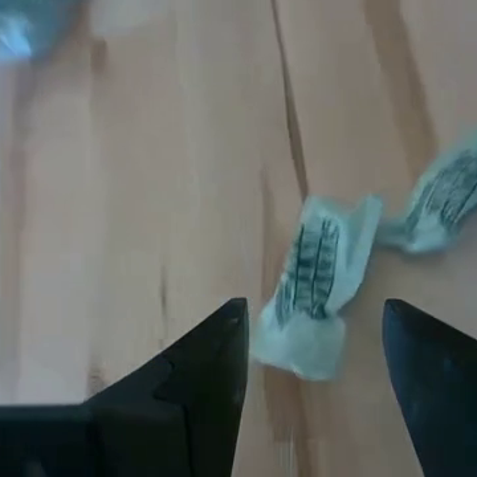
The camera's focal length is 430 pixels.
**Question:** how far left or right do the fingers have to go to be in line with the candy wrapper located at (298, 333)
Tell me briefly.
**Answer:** 4 millimetres left, approximately.

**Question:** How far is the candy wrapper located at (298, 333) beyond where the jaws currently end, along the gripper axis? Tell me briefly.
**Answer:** Estimated 9 millimetres.

